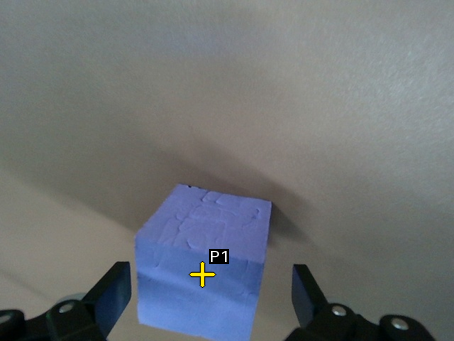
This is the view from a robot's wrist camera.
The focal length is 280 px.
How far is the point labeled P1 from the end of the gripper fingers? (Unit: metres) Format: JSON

{"estimate_m": 0.045}

